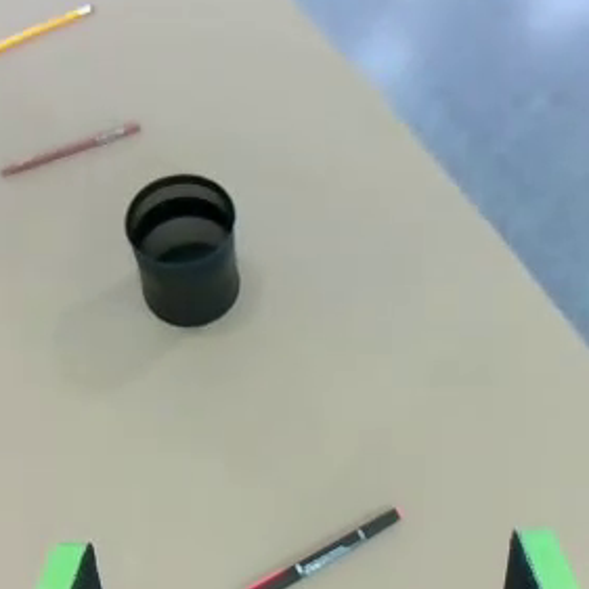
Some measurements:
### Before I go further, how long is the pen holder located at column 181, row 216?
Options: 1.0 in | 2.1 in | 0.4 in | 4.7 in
4.7 in

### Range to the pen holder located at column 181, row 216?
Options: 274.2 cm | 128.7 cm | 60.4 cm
60.4 cm

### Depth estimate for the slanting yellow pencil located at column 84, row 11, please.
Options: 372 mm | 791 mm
791 mm

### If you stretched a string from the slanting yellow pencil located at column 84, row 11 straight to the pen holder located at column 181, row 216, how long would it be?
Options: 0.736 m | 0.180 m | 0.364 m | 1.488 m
0.364 m

